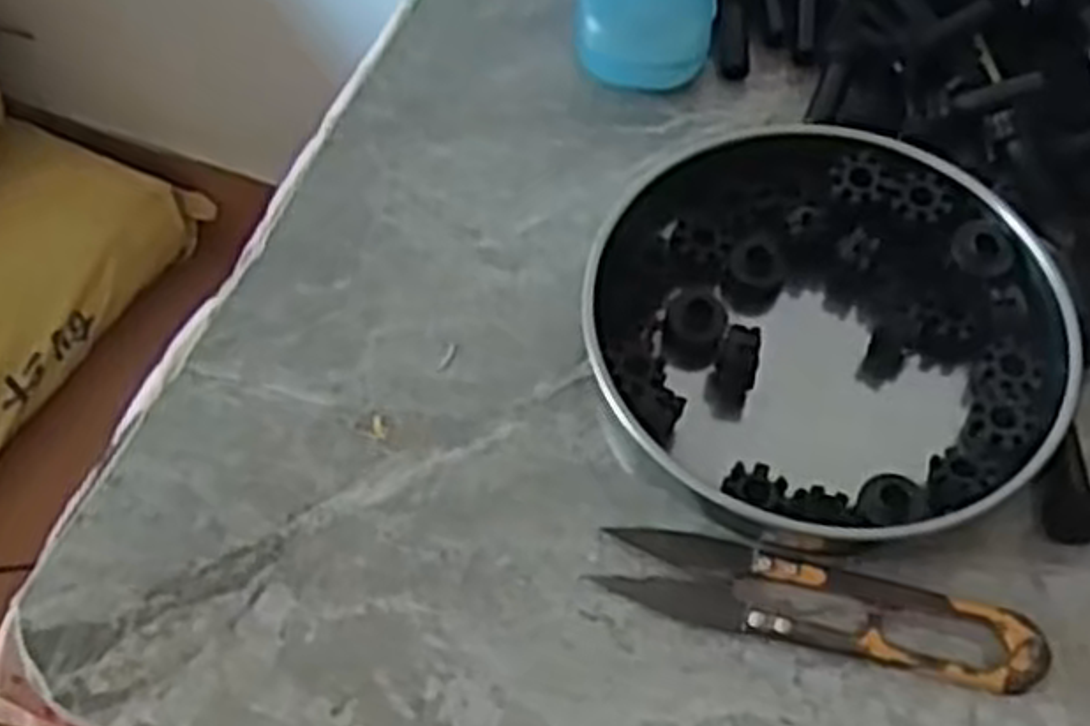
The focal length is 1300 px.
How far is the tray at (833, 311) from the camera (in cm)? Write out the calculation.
Edge pixels: (582, 336), (1081, 336)
Physical size: about 15.0 cm
Size in pixels = 1081 - 582 = 499 px
Distance from the camera = focal length * physical size / size in pixels = 1300 * 15.0 / 499 = 39.1 cm
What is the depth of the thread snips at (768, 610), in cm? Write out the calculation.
Edge pixels: (594, 576), (1042, 678)
Physical size: about 12.4 cm
Size in pixels = sqrt((1042 - 594)^2 + (678 - 576)^2) = 459 px
Distance from the camera = focal length * physical size / size in pixels = 1300 * 12.4 / 459 = 35.1 cm
